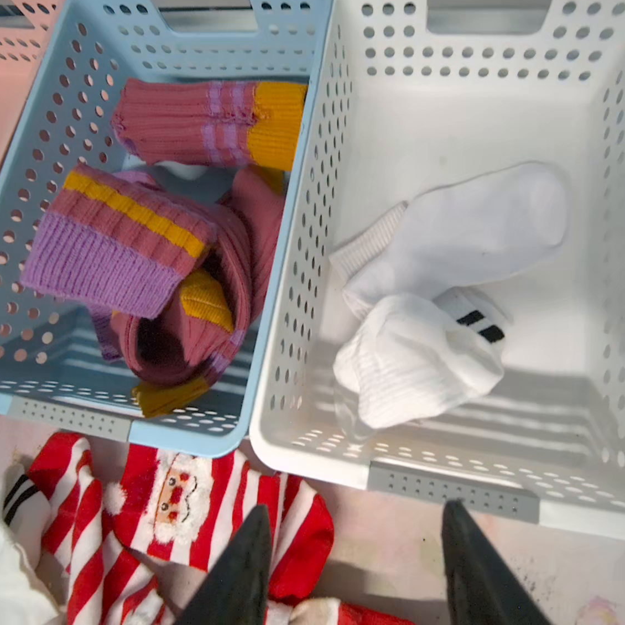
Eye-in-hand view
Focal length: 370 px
<question>To stop the red Santa sock at 181,501 from being pushed sideways into the white sock at 483,227, which side of the red Santa sock at 181,501 should a stopper go on, right or left, as the camera sees it?</question>
<answer>Right.</answer>
<question>Listing the red Santa sock at 181,501 and the white sock at 483,227 by position from left to right, someone accidentally reversed the order. Which ended up first, the red Santa sock at 181,501 or the white sock at 483,227?</question>
<answer>The white sock.</answer>
